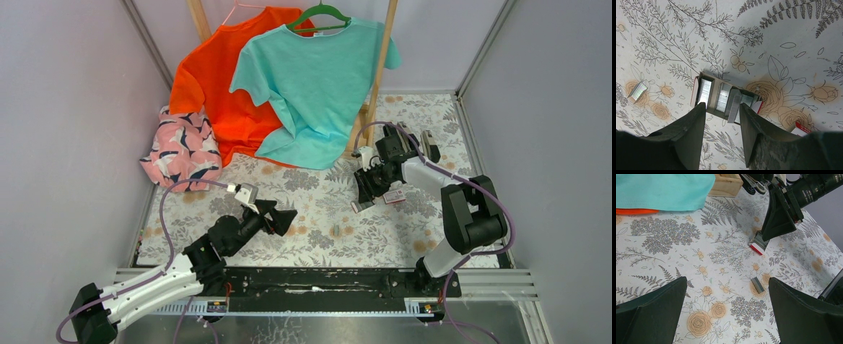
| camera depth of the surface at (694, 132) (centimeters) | 9 |
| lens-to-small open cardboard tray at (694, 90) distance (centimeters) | 17 |
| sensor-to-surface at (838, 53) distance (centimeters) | 13 |
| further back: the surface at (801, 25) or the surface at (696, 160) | surface at (801, 25) |
